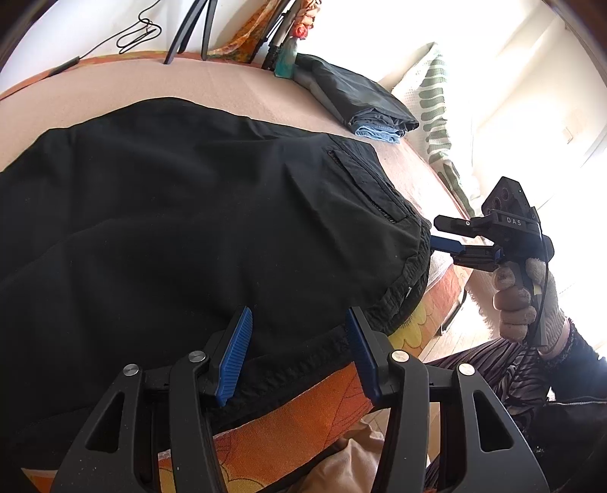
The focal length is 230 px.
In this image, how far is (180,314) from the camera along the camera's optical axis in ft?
0.339

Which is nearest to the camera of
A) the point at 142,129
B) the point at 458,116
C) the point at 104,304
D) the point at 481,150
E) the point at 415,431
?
the point at 415,431

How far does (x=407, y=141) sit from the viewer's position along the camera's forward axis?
65.0cm

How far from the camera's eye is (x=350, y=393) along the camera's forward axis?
0.429ft

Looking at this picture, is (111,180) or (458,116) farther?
(458,116)

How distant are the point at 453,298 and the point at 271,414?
0.283 metres

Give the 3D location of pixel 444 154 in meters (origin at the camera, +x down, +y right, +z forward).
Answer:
(-0.328, 0.494, 0.632)

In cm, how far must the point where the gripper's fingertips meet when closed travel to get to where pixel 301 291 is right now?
1.7

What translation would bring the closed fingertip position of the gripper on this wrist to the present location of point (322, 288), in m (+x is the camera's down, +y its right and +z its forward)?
(-0.010, 0.016, 0.022)

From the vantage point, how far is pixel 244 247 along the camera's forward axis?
140 mm

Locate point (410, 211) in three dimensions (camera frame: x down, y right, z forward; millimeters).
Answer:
(-48, 133, 255)

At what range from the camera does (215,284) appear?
0.393 ft

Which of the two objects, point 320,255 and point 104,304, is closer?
point 104,304

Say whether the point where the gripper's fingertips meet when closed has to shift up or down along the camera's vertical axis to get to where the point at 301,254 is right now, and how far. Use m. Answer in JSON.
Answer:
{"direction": "up", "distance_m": 0.033}

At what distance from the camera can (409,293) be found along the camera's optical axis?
190mm

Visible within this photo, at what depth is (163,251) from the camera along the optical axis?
11.4cm

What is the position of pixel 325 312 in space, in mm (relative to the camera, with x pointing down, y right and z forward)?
(39, 17, 146)

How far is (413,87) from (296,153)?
2.471 ft

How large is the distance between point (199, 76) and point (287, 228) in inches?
12.50

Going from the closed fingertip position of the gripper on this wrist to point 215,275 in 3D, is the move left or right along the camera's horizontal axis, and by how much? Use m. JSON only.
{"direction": "left", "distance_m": 0.046}

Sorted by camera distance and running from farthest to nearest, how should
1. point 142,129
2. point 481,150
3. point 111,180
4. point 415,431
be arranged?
point 481,150
point 142,129
point 111,180
point 415,431

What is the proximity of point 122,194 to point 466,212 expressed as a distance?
806 mm

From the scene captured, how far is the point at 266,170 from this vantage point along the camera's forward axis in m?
0.178

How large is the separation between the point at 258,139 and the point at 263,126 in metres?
0.031

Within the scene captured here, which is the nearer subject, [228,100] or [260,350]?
[260,350]

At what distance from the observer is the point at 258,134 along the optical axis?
0.668ft

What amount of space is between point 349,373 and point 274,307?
70 millimetres
